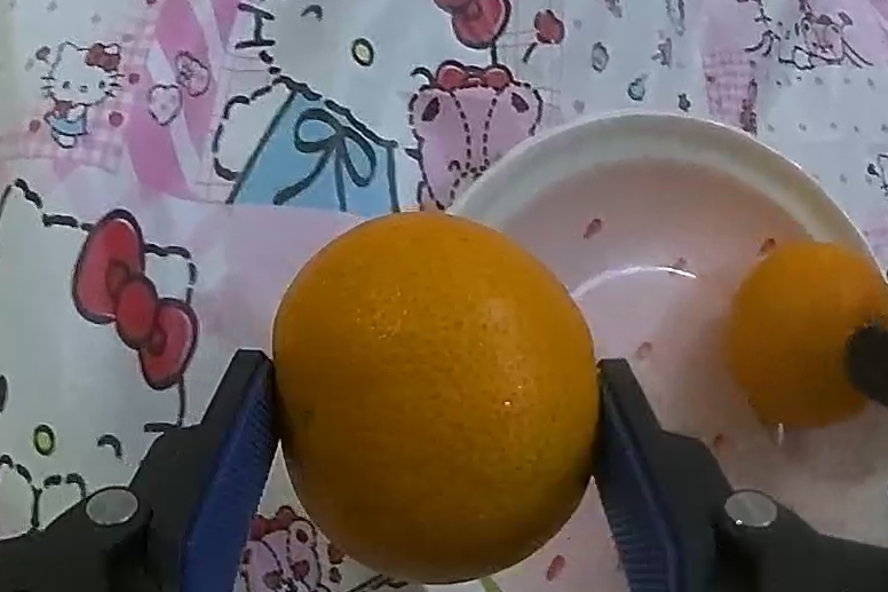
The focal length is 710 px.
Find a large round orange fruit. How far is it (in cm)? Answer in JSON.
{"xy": [434, 365], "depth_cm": 9.4}
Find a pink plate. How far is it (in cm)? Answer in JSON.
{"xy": [650, 215], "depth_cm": 23.3}
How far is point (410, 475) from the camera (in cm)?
9.2
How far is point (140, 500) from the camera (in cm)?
7.5
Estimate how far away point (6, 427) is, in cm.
15.7
